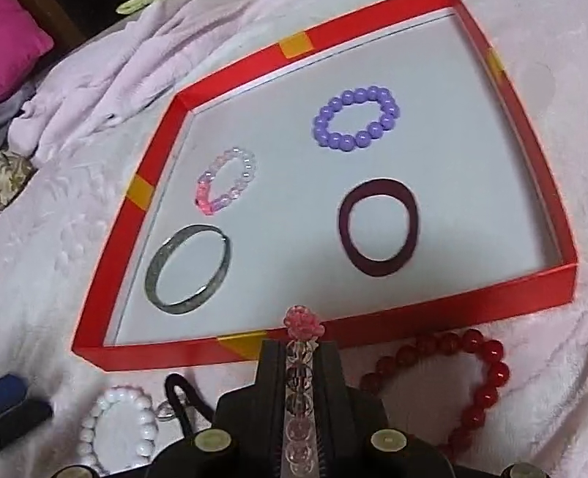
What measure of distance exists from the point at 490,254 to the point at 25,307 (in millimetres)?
389

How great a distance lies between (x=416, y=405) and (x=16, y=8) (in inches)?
37.83

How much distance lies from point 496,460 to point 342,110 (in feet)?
0.75

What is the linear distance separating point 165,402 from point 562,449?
0.19 metres

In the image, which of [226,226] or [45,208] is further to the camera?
[45,208]

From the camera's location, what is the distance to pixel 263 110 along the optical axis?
343 mm

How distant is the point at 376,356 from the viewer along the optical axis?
0.600 ft

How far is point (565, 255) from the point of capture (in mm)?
153

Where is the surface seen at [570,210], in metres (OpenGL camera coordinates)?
(0.128, 0.013, -0.180)

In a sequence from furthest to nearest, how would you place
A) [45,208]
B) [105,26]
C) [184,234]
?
1. [105,26]
2. [45,208]
3. [184,234]

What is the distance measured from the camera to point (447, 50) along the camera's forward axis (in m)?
0.28

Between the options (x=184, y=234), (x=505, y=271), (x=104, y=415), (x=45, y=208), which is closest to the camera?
(x=505, y=271)

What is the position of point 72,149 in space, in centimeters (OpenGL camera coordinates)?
(-32.9, 13.3, -60.4)

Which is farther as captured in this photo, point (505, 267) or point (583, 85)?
point (583, 85)

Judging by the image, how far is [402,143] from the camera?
0.25 m

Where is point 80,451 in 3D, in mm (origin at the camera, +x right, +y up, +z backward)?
(-130, -130, -231)

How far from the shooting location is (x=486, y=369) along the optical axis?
0.515 ft

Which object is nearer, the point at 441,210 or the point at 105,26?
the point at 441,210

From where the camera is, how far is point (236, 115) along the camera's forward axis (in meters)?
0.36

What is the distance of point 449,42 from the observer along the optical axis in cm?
28.4

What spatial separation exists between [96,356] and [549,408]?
23.1 centimetres

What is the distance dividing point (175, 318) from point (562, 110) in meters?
0.25

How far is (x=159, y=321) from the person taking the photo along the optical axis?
257 millimetres
